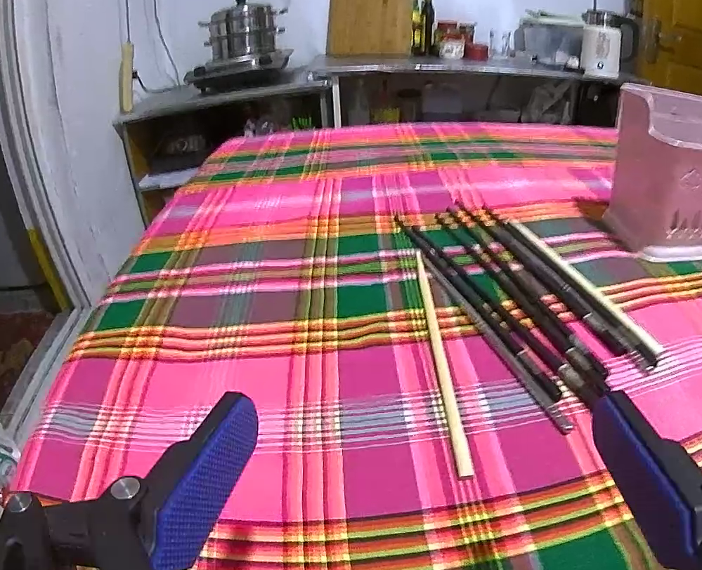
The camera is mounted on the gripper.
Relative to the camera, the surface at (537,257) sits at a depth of 33 cm.
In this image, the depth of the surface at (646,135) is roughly 29 cm.
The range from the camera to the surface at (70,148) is 103 cm.
